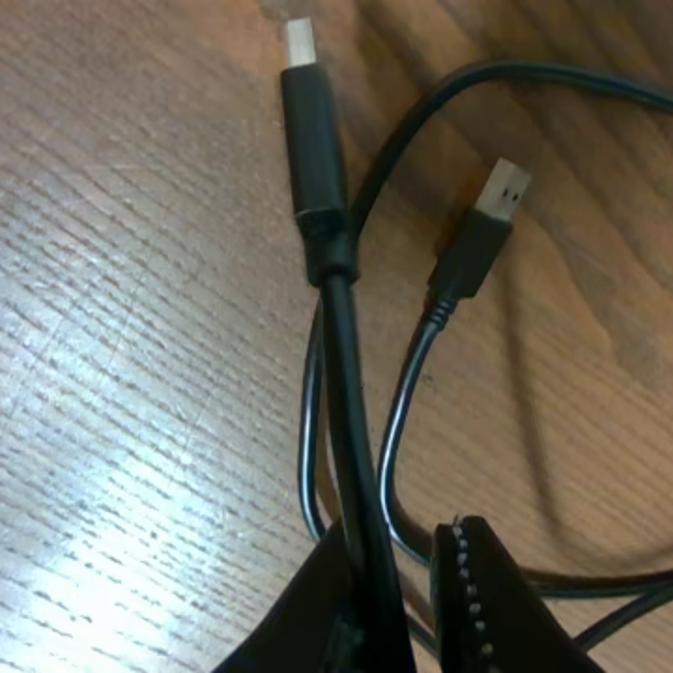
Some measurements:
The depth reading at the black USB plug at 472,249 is 5.8 inches.
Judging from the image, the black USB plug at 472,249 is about 1.5 inches long.
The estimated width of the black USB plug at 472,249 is 0.4 inches.
